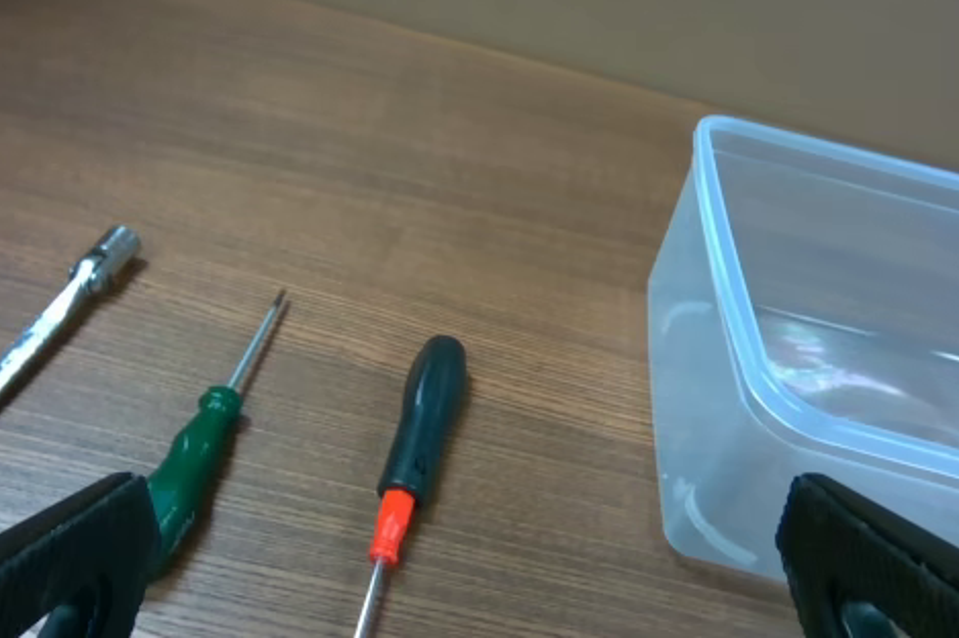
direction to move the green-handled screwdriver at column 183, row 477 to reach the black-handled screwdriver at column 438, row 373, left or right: right
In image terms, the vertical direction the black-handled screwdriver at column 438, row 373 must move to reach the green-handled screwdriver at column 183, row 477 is down.
